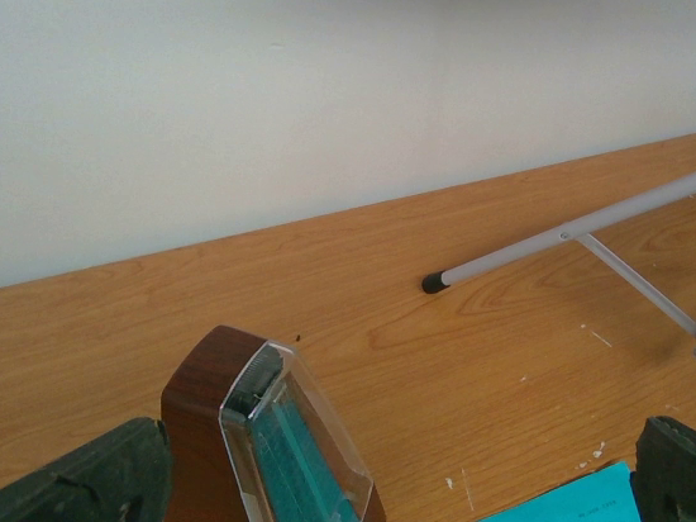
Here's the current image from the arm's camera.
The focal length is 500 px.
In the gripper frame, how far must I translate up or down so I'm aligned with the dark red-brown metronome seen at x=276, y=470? 76 mm down
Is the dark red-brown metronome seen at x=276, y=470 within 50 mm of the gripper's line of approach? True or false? false
